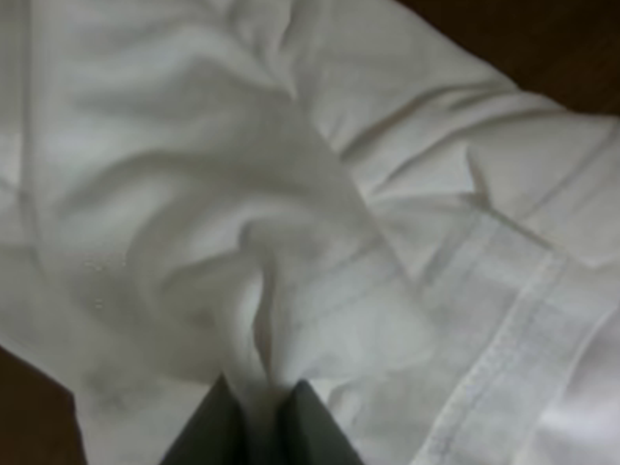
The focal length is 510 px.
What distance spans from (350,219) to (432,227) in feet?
0.070

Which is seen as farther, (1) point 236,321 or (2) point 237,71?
(2) point 237,71

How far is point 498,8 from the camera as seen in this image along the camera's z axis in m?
0.151

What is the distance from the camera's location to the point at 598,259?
12.7cm

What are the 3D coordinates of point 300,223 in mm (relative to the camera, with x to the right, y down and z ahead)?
(-2, -2, 115)

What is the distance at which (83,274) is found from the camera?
0.382 feet

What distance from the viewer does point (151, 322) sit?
11.4cm

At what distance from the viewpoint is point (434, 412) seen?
0.118m

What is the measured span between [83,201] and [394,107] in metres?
0.078

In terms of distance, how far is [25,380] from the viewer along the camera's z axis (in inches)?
4.87

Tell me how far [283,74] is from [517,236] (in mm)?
69

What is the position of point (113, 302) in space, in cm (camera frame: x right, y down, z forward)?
(-4.6, 1.6, 11.6)

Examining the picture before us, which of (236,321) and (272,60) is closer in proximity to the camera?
(236,321)

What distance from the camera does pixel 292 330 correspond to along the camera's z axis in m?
0.107

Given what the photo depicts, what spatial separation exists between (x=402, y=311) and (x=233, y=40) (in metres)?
0.078

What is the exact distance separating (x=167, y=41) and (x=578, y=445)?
137 mm

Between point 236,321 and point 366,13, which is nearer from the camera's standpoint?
point 236,321

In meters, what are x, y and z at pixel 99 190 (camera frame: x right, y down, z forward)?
(-0.050, -0.010, 0.117)

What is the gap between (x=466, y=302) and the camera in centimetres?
12.4

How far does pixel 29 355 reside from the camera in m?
0.121

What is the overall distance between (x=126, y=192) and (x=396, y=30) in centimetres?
7.9
